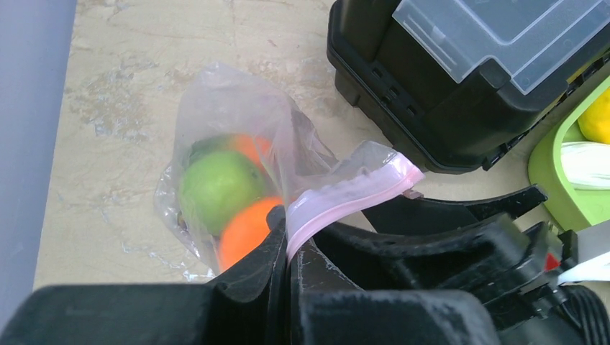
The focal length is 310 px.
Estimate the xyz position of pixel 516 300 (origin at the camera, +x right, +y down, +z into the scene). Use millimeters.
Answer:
(74, 45, 110)

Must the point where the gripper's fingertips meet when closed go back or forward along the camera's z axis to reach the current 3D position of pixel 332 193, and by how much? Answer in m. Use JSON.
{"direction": "back", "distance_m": 0.025}

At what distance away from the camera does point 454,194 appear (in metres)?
0.402

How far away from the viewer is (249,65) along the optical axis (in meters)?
0.427

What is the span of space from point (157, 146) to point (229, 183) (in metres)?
0.171

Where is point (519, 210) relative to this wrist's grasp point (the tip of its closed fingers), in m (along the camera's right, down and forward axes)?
(0.130, -0.003, 0.031)

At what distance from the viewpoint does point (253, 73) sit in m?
0.425

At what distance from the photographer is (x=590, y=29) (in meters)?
0.214

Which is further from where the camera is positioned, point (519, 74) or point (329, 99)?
point (329, 99)

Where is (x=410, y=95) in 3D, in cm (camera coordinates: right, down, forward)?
(9.2, -7.1, 28.2)

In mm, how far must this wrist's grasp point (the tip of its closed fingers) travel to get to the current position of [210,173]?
176

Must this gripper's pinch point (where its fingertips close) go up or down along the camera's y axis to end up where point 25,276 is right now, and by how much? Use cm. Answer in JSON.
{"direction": "down", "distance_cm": 10.2}

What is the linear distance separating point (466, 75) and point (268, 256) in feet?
0.634

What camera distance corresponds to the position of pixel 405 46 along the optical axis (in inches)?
9.45

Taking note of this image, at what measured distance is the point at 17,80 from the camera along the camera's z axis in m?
0.374

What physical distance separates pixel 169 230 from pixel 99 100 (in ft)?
0.663

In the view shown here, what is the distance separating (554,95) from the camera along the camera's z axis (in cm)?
20.7

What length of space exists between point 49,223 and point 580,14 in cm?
57.1

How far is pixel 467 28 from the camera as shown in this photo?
0.693ft

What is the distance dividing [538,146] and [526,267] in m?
0.372

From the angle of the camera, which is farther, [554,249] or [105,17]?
[105,17]

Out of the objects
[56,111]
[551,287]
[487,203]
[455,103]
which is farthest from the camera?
[56,111]

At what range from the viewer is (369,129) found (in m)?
0.414

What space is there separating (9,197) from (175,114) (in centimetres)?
21.4

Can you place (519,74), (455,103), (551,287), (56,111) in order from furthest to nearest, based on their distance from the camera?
(56,111) → (455,103) → (519,74) → (551,287)

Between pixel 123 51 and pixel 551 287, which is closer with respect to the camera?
pixel 551 287

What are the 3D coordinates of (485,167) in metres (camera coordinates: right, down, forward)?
(0.171, -0.007, 0.298)
